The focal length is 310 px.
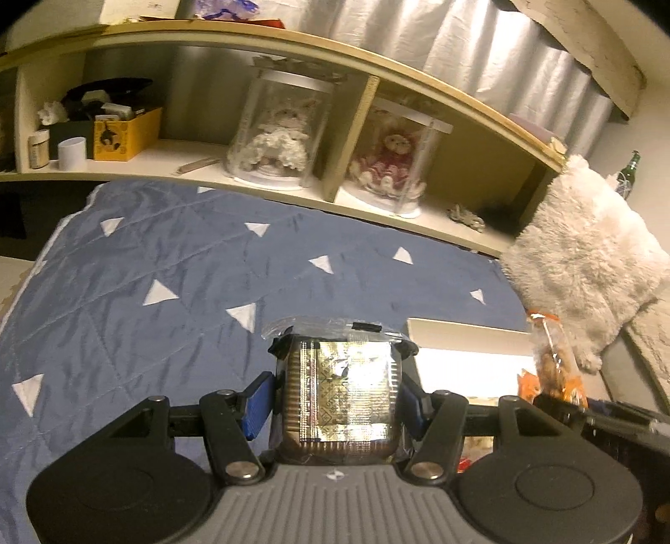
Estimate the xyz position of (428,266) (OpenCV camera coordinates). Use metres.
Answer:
(0.166, -0.011, 0.542)

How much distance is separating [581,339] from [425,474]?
0.687 meters

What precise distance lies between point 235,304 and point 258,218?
0.175 m

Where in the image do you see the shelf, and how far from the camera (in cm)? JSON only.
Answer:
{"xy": [268, 45], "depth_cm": 38.8}

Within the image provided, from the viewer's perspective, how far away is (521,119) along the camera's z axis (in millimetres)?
605

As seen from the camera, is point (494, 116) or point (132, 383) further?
point (494, 116)

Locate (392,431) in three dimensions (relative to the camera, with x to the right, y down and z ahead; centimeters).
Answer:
(2.3, 6.2, 10.9)

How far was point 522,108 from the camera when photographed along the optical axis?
2.513 ft

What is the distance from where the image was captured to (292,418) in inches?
4.23

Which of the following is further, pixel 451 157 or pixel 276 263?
pixel 451 157

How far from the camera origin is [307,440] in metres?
0.103

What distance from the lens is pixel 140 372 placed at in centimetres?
23.9

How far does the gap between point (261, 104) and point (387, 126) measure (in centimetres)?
26.4

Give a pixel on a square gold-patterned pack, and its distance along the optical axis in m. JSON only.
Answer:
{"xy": [340, 398], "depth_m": 0.113}

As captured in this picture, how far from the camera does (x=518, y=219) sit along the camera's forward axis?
2.909 feet

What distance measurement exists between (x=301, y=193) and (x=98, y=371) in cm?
45.1

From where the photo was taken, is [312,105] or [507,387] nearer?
[507,387]

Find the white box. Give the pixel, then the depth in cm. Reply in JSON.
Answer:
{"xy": [470, 331], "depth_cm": 39.7}

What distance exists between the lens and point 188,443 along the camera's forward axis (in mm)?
215

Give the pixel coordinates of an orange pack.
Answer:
(554, 360)

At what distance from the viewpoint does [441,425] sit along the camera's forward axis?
75 mm
